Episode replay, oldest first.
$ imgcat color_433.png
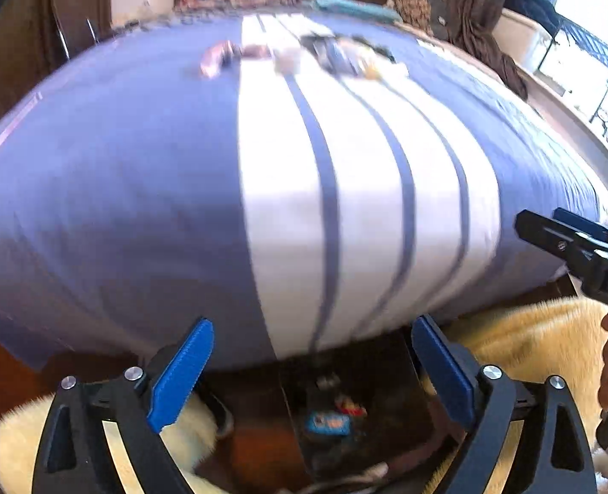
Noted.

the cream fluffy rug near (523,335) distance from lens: 26.9 centimetres.
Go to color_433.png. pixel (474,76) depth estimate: 50.6 centimetres.
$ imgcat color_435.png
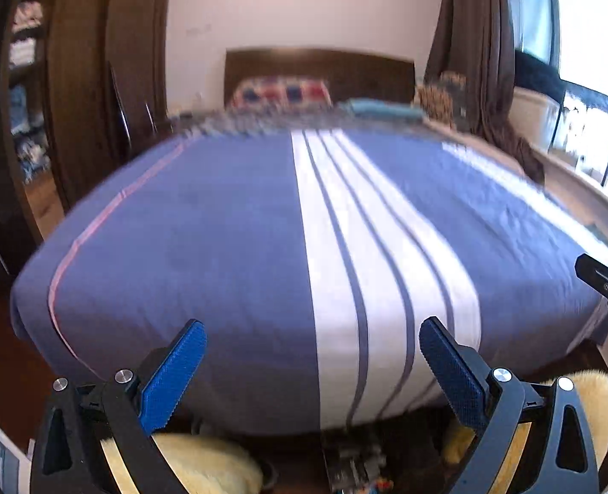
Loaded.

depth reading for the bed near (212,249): 33.1 centimetres.
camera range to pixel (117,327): 23.2 centimetres.
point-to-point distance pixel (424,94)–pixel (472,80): 46.2 centimetres.
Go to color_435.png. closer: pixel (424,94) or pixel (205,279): Pixel (205,279).
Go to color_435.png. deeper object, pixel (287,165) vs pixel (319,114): Pixel (319,114).
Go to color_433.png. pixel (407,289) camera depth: 20.3 centimetres.
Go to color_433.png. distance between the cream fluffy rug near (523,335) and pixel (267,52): 52.0 centimetres.
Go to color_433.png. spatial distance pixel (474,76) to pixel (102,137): 83.1 centimetres.
